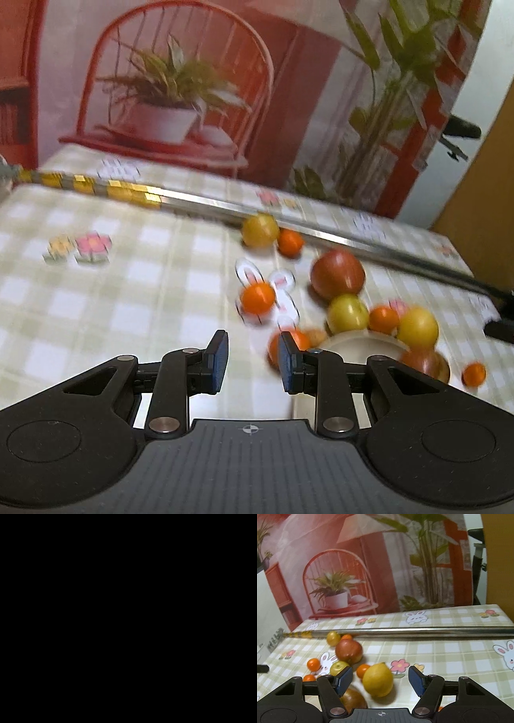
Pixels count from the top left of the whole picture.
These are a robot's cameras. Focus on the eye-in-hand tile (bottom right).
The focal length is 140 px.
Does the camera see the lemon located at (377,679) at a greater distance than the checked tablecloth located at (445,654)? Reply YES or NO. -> NO
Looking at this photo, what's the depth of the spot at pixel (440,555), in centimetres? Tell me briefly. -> 58cm.
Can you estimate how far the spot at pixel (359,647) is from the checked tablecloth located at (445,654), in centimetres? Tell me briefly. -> Best guess: 20cm.
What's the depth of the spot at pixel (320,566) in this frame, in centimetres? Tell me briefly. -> Estimated at 69cm.
